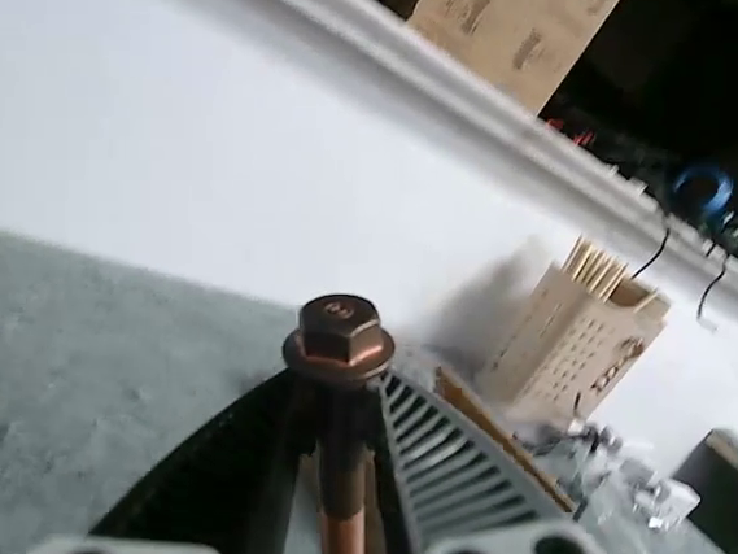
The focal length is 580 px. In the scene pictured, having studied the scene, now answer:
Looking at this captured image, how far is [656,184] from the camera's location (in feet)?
2.524

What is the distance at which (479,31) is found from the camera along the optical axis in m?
0.544

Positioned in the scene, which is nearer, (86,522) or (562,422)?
(86,522)

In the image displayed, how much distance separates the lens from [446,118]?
54.0cm

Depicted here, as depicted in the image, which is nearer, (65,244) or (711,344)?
(65,244)

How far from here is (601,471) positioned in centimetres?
57.8

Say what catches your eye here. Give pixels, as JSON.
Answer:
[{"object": "bolt", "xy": [339, 347]}]

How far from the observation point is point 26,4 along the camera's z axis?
0.358 metres

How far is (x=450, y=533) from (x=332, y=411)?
44 millimetres

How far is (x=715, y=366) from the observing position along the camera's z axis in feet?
3.430

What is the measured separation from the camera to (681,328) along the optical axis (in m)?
0.924

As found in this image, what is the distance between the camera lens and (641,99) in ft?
3.132

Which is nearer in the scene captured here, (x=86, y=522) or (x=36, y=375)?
(x=86, y=522)

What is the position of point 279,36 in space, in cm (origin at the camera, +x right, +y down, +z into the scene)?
(-6.6, -17.8, 43.6)

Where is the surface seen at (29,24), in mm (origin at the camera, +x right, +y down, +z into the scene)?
(-212, -158, 364)

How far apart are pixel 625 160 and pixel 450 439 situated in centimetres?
74.1

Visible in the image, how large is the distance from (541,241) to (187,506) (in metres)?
0.642

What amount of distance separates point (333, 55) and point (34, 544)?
0.379 metres
